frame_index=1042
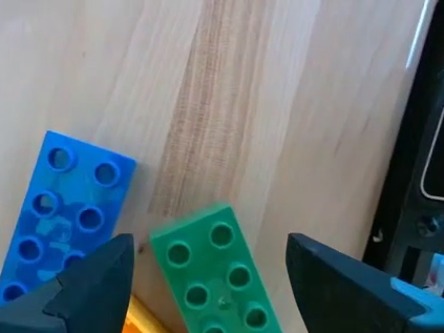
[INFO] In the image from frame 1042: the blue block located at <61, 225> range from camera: 11.7 cm.
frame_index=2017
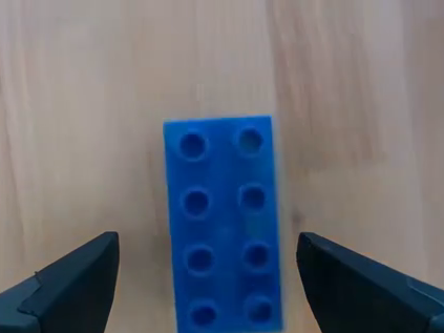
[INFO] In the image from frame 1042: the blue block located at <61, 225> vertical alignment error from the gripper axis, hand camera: Up: 0.5 cm.
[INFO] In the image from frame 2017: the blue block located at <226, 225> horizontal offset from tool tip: Right: 0.5 cm.
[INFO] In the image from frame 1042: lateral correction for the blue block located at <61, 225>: Left.
